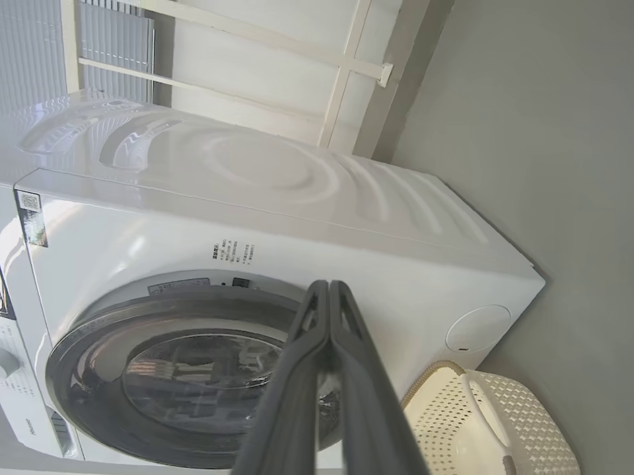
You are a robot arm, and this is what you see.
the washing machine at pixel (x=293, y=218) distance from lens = 39.8 cm
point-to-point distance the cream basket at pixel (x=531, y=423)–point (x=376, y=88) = 100.4 cm
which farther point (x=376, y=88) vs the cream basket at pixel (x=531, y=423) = point (x=376, y=88)
